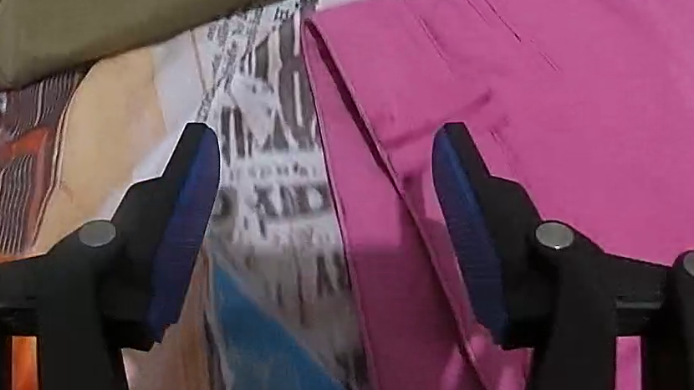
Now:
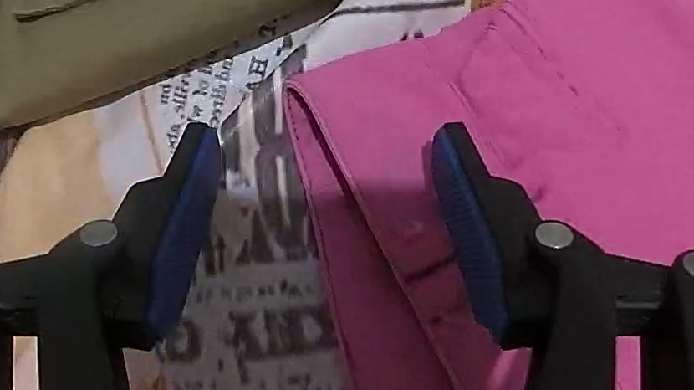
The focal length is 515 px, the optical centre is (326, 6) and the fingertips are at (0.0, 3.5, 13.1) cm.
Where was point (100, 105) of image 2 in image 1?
[158, 42]
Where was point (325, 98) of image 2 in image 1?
[330, 28]
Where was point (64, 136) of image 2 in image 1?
[128, 66]
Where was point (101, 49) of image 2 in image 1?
[161, 1]
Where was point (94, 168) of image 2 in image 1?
[152, 90]
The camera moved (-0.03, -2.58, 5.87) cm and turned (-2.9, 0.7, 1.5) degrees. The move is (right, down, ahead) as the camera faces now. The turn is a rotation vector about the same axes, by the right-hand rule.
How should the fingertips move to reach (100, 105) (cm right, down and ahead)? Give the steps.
In image 1: (158, 42)
Lens distortion: large, but it mostly cancels out here
Without the rotation = (158, 42) rotated by (2.9, -0.7, -1.5) degrees = (152, 20)
Disparity in y = 20 - 105 = -85 px
Pixels from centre = 20 - 6 = 14 px
Depth = (focal length × move down - pixels from centre × move ahead) / disparity = (515 × (-2.58) - 14 × 5.87) / (-85) = (-1328.7 - 82.18) / (-85) = -1410.88 / (-85) = 16.6 cm
Right of the camera ≈ -7.9 cm
Down from the camera ≈ 3.5 cm
From the fingertips = (right, down, depth) - fingertips = (-7.9, 3.5, 16.6) - (0.0, 3.5, 13.1) = (-7.9, 0.0, 3.5) cm
Between the fingers? no
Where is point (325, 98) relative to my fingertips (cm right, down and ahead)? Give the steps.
In image 1: (330, 28)
Lens distortion: small
Without the rotation = (330, 28) rotated by (2.9, -0.7, -1.5) degrees = (324, 2)
Disparity in y = 2 - 98 = -96 px
Pixels from centre = 2 - 6 = -4 px
Depth = (focal length × move down - pixels from centre × move ahead) / disparity = (515 × (-2.58) - (-4) × 5.87) / (-96) = (-1328.7 - (-23.48)) / (-96) = -1305.22 / (-96) = 13.6 cm
Right of the camera = (x - centre x) × depth / focal length = (325 - 326) × 13.6 / 515 = 0.0 cm
Down from the camera = (y - centre y) × depth / focal length = (98 - 6) × 13.6 / 515 = 2.4 cm
From the fingertips = (right, down, depth) - fingertips = (0.0, 2.4, 13.6) - (0.0, 3.5, 13.1) = (0.0, -1.1, 0.5) cm
Between the fingers? maybe
